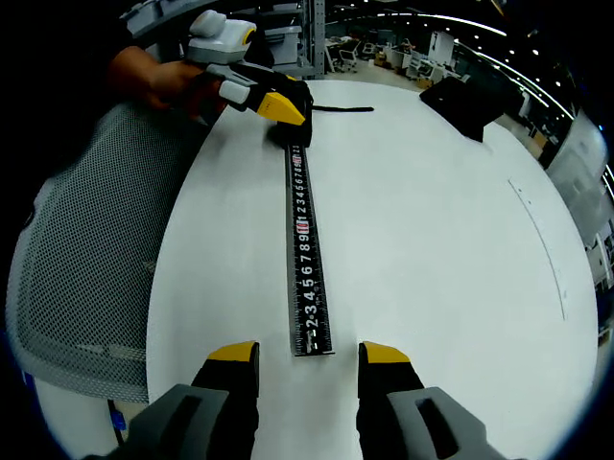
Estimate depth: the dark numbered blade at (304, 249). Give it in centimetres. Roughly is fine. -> 16
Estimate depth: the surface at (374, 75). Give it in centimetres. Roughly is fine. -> 260
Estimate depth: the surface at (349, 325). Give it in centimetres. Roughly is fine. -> 14
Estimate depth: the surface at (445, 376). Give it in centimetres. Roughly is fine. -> 11
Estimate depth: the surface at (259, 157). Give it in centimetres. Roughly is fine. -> 24
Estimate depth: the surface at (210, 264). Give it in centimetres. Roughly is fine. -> 17
